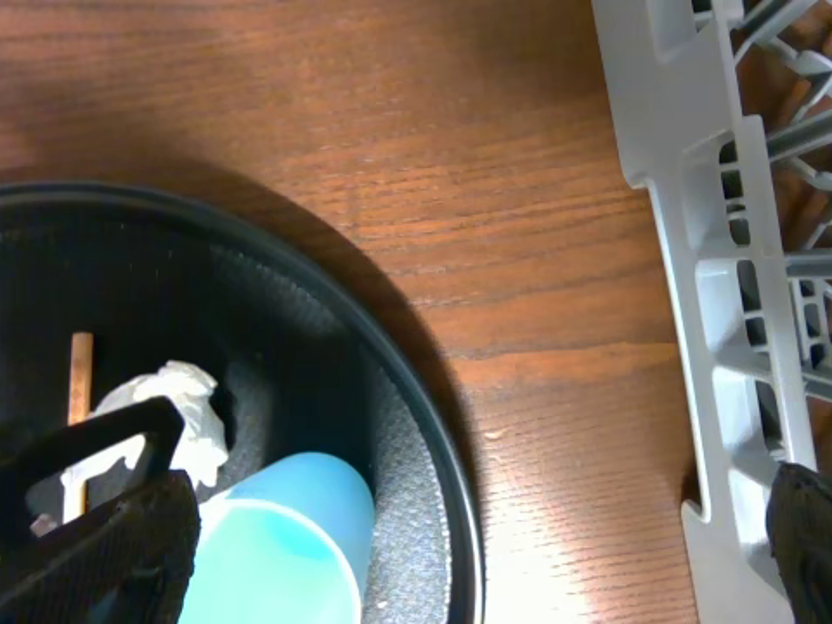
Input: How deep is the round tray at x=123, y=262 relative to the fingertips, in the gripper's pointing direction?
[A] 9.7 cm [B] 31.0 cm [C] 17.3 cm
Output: [C] 17.3 cm
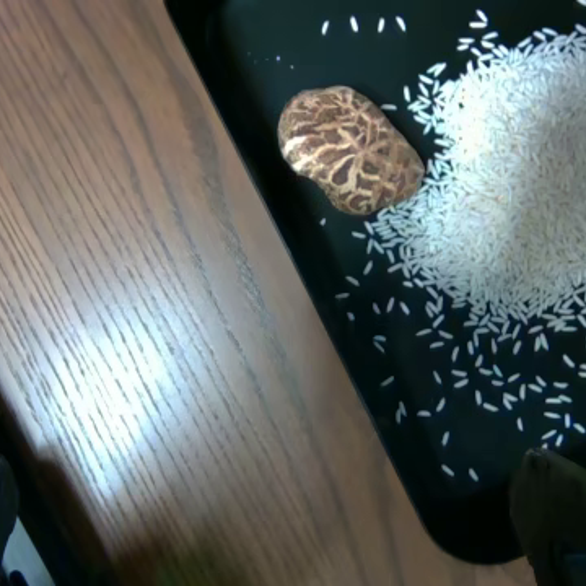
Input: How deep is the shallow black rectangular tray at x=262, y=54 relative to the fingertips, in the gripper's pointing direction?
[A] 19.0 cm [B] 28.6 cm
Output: [A] 19.0 cm
